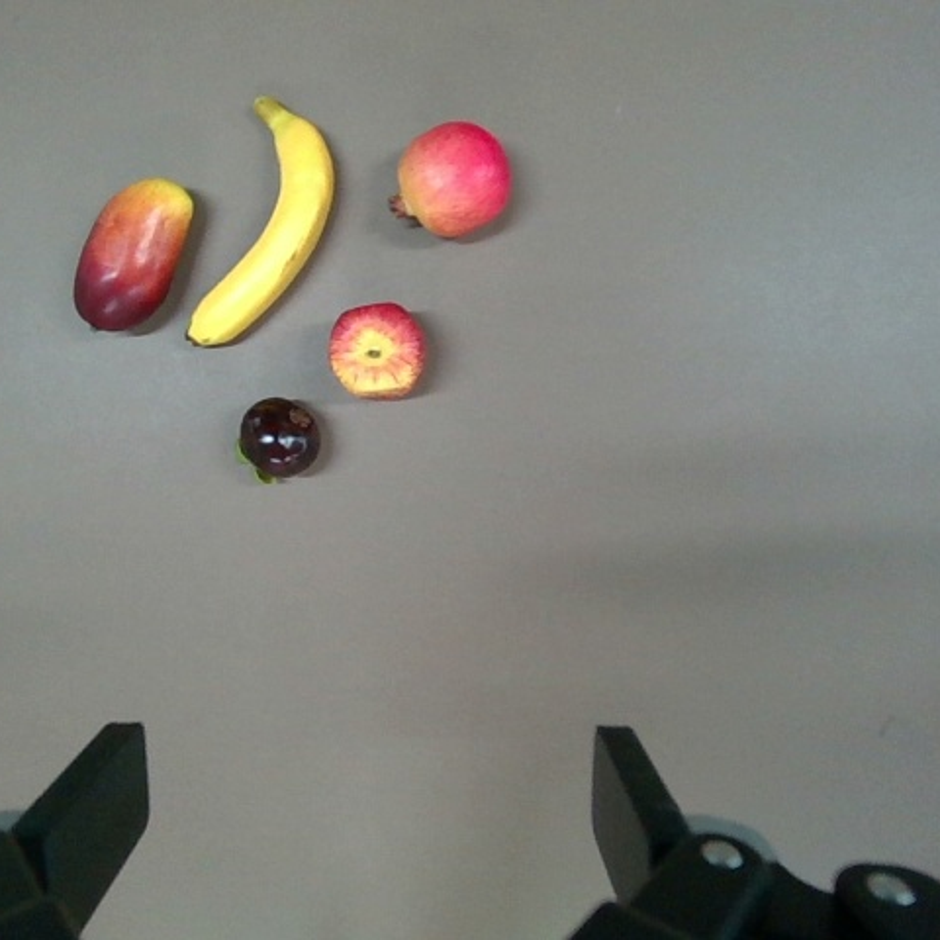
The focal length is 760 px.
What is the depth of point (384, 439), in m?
0.602
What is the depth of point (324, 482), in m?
0.609
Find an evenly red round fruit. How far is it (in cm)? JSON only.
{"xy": [453, 171], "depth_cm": 50.6}
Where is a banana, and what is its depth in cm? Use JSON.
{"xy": [230, 308], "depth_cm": 56.1}
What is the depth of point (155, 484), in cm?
61.7
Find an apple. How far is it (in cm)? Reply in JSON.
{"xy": [378, 343], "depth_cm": 53.0}
